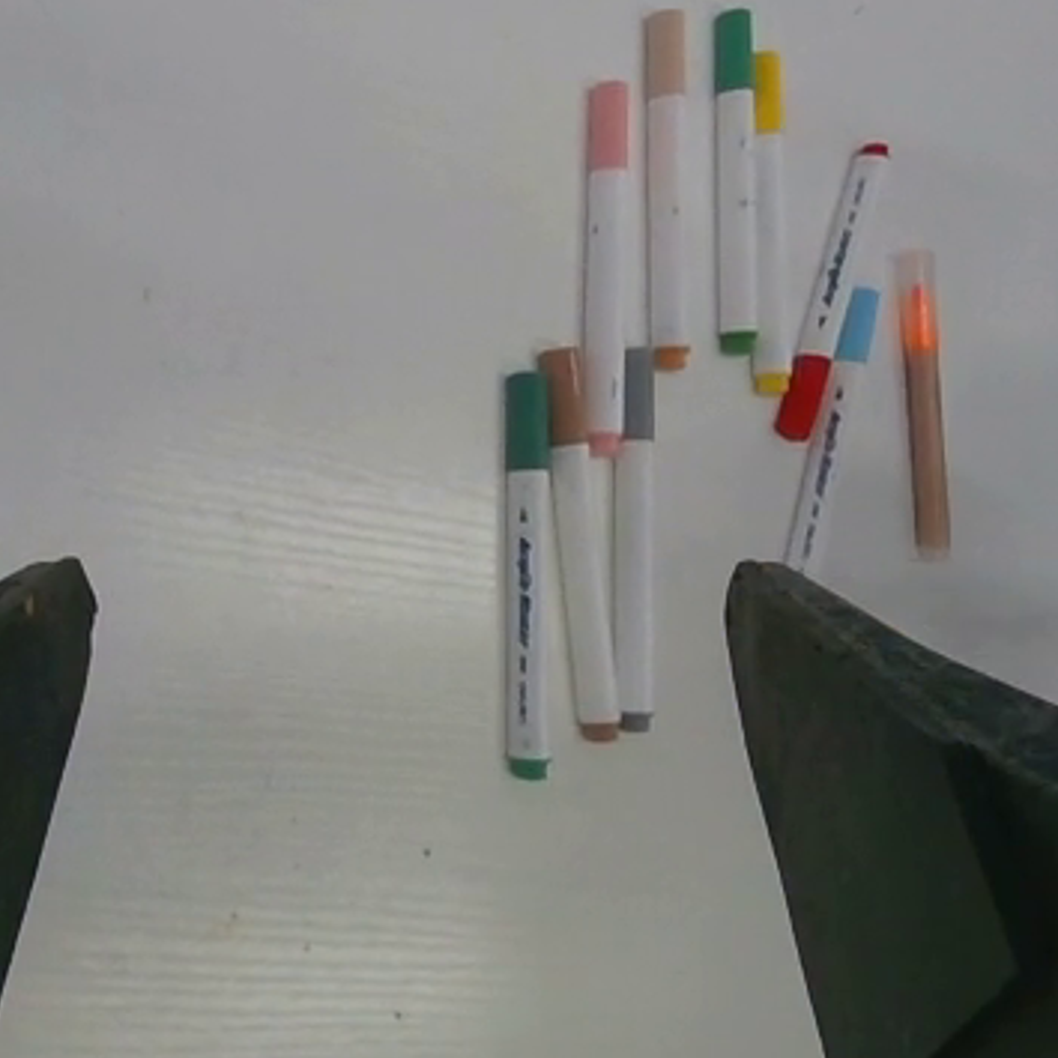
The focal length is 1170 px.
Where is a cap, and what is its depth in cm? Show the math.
Location: (527, 396)
Opposite edges: (527, 372), (527, 467)
Apparent size = 467 - 372 = 95 px
Actual size ≈ 2.9 cm
Depth = focal length × actual size / apparent size = 1170 × 2.9 / 95 = 35.7 cm
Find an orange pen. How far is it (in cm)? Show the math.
Location: (913, 267)
Opposite edges: (914, 251), (936, 555)
Apparent size = √((936 - 914)² + (555 - 251)²) = 305 px
Actual size ≈ 11.8 cm
Depth = focal length × actual size / apparent size = 1170 × 11.8 / 305 = 45.3 cm
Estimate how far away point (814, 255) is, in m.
0.426
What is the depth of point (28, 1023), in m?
0.276
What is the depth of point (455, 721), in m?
0.339
